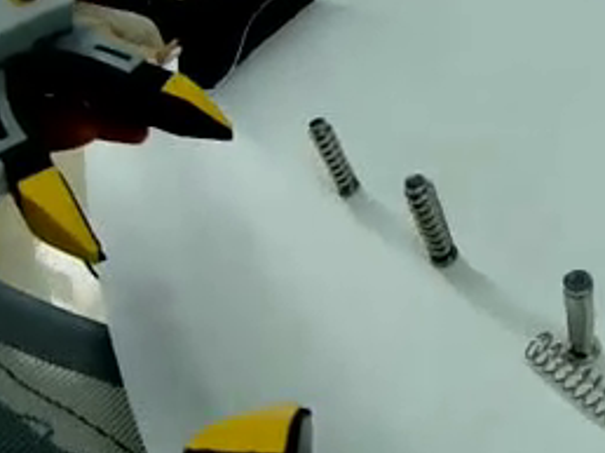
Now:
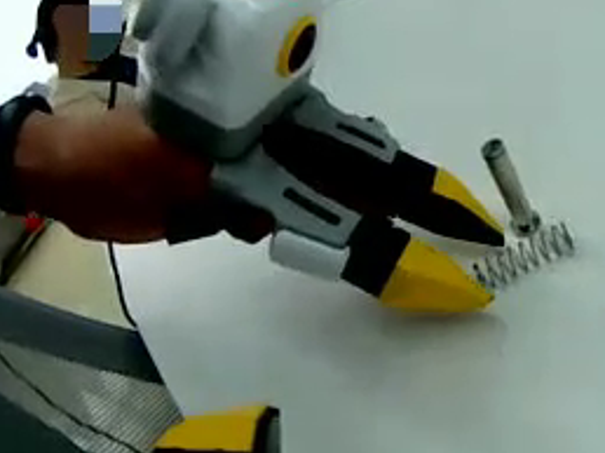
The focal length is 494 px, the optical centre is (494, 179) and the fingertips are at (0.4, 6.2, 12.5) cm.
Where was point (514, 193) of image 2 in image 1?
[583, 325]
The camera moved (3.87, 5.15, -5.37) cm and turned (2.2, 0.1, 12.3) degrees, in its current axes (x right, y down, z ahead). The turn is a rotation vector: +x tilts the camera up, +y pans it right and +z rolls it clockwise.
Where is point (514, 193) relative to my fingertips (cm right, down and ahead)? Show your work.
In image 1: (583, 325)
Lens distortion: small
Corrected for the turn = (583, 325) rotated by (-2.2, -0.1, -12.3) degrees = (615, 323)
Parallax in y = 323 - 193 = 130 px
Pixels from centre = 323 - 179 = 144 px
Depth = (focal length * move down - pixels from centre * move ahead) / parallax = (494 * 5.15 - 144 * (-5.37)) / 130 = (2544.1 - (-773.28)) / 130 = 3317.38 / 130 = 25.5 cm
Right of the camera = (x - centre x) * depth / focal length = (514 - 494) * 25.5 / 494 = 1.0 cm
Down from the camera = (y - centre y) * depth / focal length = (193 - 179) * 25.5 / 494 = 0.7 cm
From the fingertips = (right, down, depth) - fingertips = (1.0, 0.7, 25.5) - (0.4, 6.2, 12.5) = (0.6, -5.5, 13.0) cm
Between the fingers? no
